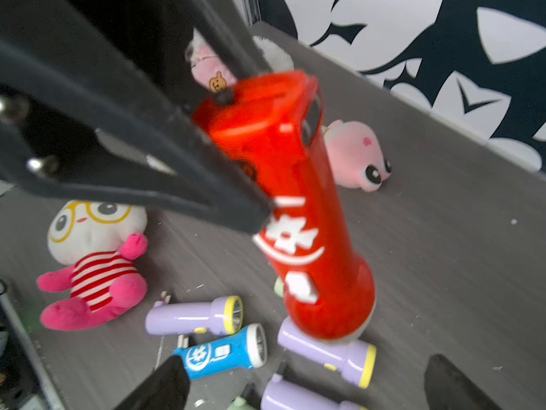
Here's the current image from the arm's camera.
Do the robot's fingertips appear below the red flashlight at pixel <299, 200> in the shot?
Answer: Yes.
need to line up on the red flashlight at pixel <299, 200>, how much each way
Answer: Left: 0.5 cm and up: 5.3 cm.
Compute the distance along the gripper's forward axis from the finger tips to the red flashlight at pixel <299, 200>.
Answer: Approx. 1.2 cm.
